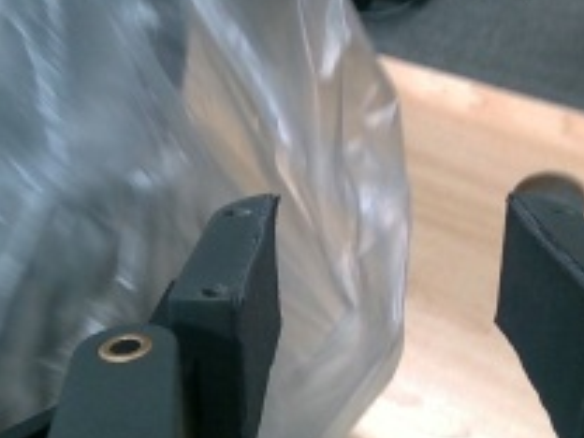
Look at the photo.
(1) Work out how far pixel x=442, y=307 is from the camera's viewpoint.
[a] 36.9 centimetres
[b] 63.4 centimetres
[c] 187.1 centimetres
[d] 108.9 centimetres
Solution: [a] 36.9 centimetres
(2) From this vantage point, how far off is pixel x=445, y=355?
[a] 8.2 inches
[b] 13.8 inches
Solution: [b] 13.8 inches
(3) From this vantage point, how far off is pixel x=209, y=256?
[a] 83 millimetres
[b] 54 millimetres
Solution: [a] 83 millimetres
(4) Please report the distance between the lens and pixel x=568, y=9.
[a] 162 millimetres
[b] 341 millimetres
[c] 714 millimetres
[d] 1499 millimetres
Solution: [d] 1499 millimetres
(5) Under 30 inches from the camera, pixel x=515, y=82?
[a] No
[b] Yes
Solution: [a] No
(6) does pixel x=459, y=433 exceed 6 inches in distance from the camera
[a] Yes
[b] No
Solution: [a] Yes
